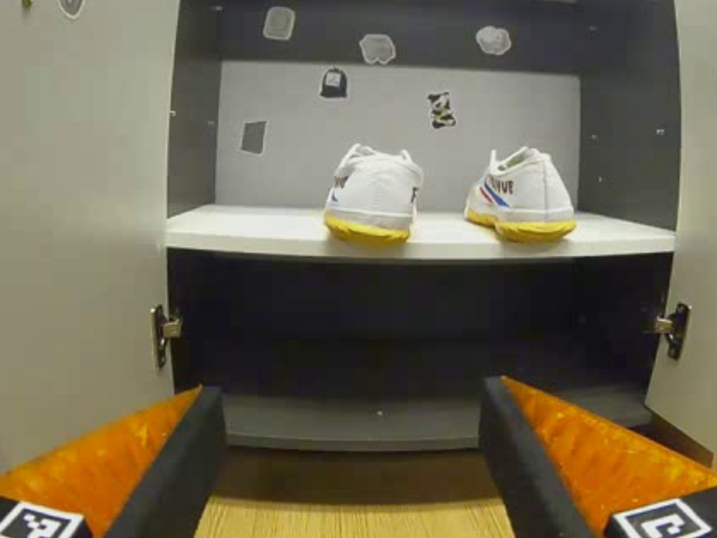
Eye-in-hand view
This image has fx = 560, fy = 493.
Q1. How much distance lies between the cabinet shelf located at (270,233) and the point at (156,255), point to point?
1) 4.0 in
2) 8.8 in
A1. 1

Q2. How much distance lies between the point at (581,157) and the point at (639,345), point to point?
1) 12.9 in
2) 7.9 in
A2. 1

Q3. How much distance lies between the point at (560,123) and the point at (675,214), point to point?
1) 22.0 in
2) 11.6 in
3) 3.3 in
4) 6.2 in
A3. 2

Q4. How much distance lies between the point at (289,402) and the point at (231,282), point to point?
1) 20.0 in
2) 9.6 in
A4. 2

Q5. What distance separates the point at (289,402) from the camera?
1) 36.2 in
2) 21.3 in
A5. 2

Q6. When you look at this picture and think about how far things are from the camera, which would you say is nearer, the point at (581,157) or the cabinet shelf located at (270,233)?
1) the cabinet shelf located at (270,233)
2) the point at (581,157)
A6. 1

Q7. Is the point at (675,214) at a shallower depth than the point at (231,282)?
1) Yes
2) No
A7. 1

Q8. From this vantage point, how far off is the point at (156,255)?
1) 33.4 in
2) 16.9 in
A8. 2

